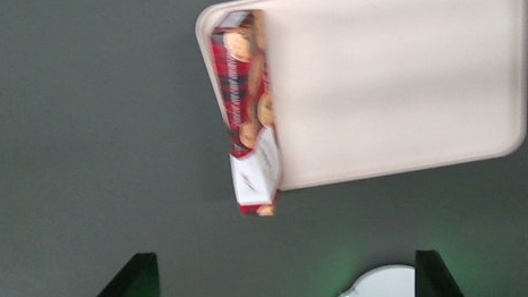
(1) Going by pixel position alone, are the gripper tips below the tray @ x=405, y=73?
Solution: yes
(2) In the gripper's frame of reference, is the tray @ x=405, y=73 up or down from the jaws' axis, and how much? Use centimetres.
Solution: up by 3.7 centimetres
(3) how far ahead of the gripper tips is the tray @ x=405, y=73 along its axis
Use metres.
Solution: 0.387 metres
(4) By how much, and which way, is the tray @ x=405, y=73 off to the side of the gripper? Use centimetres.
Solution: right by 12.4 centimetres
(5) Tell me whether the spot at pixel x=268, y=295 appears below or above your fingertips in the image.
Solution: below
